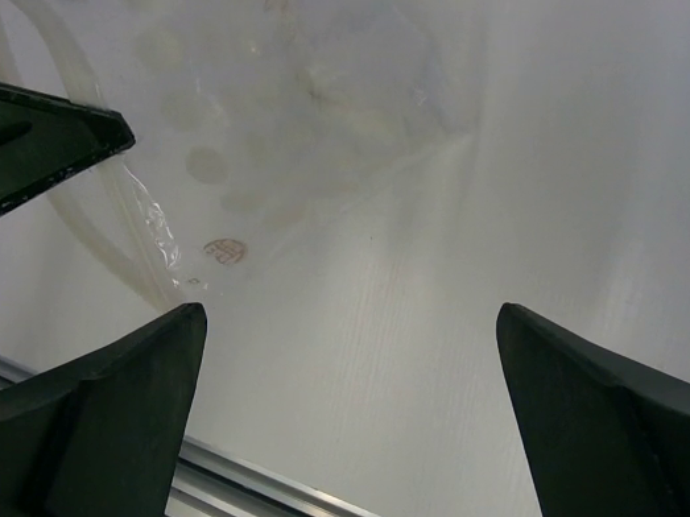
Can you tell how far the spot at (478, 148) is from the camera?

14.6 inches.

Compare the depth of the spot at (52, 348) and the spot at (666, 139); which is closer to the camera?

The spot at (666, 139).

Between the spot at (578, 115) and the spot at (224, 54), which is nearer the lens?

The spot at (578, 115).

Need to know if the spot at (304, 416) is further from the camera than the spot at (670, 205).

Yes.

How far from the spot at (304, 416) is the spot at (578, 115)?

12.3 inches.

Between the spot at (478, 148) and the spot at (224, 54), what's the distance?

9.4 inches.

Kindly provide the distance between the spot at (52, 348) and the spot at (666, 139).

23.2 inches.

